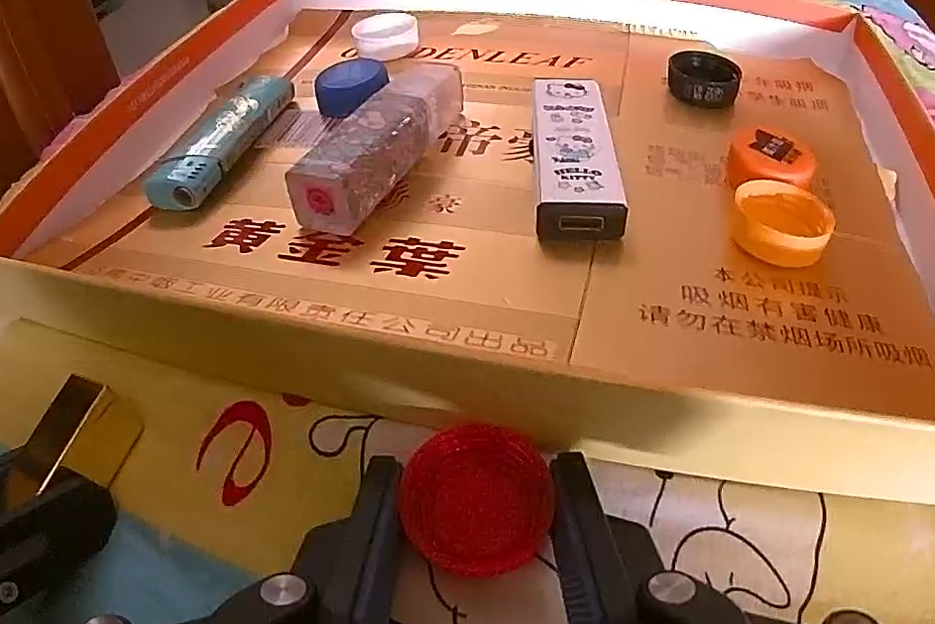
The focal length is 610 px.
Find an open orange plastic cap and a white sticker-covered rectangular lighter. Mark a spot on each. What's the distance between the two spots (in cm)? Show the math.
Open orange plastic cap: at (783, 220), depth ≈ 16.0 cm
White sticker-covered rectangular lighter: at (579, 164), depth ≈ 17.1 cm
Gap across the image ≈ 6.2 cm
Depth gap = 17.1 − 16.0 = 1.1 cm
Straight-line distance = √(gap across the image² + depth gap²) = √(6.2² + 1.1²) = 6.3 cm
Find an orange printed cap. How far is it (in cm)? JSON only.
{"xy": [772, 156], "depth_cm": 17.3}
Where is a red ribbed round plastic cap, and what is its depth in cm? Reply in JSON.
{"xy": [475, 497], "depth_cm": 11.7}
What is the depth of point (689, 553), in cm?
11.4
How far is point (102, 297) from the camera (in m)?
0.133
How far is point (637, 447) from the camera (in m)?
0.121
